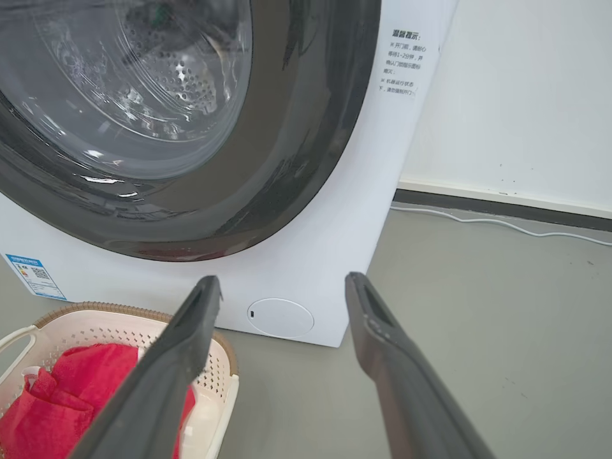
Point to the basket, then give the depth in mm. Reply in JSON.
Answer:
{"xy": [92, 321], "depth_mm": 414}

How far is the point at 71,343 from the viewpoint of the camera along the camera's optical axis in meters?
0.413

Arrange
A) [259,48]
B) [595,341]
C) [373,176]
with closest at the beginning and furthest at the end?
[259,48]
[373,176]
[595,341]

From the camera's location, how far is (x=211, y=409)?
436 mm

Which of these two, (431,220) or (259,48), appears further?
(431,220)

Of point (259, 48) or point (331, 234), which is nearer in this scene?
point (259, 48)

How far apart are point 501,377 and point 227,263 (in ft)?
1.589

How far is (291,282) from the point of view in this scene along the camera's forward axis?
443 mm

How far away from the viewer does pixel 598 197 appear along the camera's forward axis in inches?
32.41

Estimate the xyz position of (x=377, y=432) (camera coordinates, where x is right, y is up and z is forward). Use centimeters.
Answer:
(10.1, -29.1, 45.7)

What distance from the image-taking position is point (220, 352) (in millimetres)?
392

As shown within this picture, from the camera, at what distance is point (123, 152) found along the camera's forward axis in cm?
33.9

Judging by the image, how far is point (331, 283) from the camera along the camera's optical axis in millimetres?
436

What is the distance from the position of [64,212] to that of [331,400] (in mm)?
454

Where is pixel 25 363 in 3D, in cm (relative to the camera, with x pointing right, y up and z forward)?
(-36.5, -17.5, 36.8)

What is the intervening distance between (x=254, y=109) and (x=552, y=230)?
2.845 feet

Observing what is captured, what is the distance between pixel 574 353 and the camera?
0.580 metres

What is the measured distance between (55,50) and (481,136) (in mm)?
816
